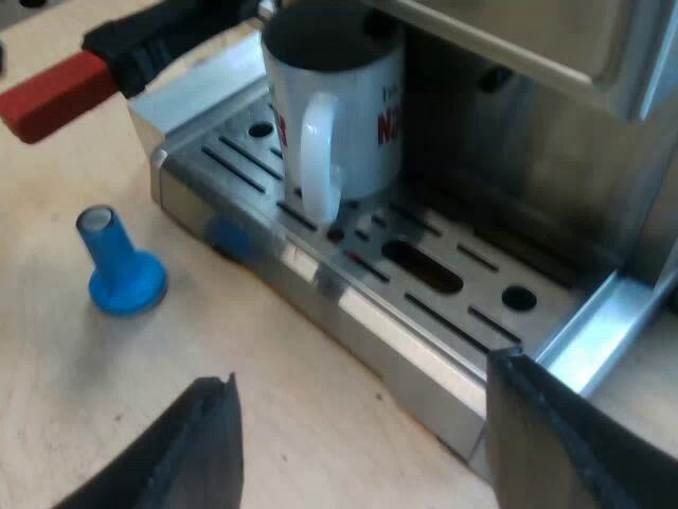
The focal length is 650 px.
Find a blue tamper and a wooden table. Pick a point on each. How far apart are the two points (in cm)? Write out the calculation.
Blue tamper: at (119, 265), depth ~ 41.5 cm
Wooden table: at (106, 403), depth ~ 39.5 cm
Gap across the image ~ 8.3 cm
Depth gap = 41.5 - 39.5 = 2.0 cm
Straight-line distance = sqrt(gap across the image**2 + depth gap**2) = sqrt(8.3**2 + 2.0**2) = 8.5 cm
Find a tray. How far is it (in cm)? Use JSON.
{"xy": [350, 297], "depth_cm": 36.9}
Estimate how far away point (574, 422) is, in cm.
8.9
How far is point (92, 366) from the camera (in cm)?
41.2
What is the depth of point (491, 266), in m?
0.373
